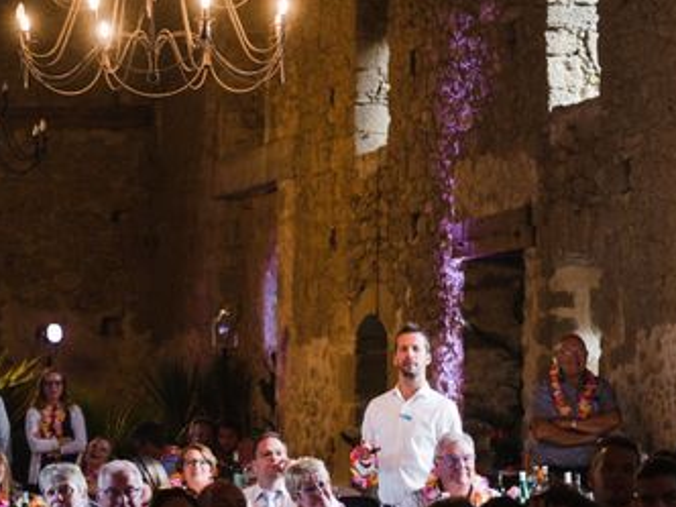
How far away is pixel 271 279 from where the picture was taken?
18069 mm

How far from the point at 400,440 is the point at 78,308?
12303 millimetres

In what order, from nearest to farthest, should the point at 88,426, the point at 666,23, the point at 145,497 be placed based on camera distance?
1. the point at 145,497
2. the point at 666,23
3. the point at 88,426

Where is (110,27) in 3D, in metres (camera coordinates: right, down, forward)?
(-0.92, -0.91, 8.85)

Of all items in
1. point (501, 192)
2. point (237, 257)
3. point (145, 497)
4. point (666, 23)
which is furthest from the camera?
point (237, 257)

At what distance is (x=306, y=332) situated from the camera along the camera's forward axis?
55.2ft

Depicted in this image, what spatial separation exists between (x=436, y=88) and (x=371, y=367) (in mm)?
2430

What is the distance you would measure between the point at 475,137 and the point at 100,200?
9679 millimetres

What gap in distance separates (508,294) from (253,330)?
211 inches

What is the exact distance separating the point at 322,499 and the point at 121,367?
14.7 m

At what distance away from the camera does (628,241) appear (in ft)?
36.1

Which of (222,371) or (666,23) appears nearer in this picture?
(666,23)

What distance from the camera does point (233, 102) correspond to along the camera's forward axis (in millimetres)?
19134

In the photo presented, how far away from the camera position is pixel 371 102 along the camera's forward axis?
15.7 meters

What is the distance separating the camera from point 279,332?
1758 cm

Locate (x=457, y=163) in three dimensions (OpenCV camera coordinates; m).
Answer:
(0.74, -0.56, 13.63)

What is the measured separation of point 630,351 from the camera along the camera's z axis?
10946mm

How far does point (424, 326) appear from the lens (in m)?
14.2

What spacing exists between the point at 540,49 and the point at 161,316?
33.7ft

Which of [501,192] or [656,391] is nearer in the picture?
[656,391]

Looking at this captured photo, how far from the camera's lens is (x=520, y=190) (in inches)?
493

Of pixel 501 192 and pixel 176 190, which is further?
pixel 176 190

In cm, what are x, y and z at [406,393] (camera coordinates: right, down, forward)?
(33, 67, 1045)
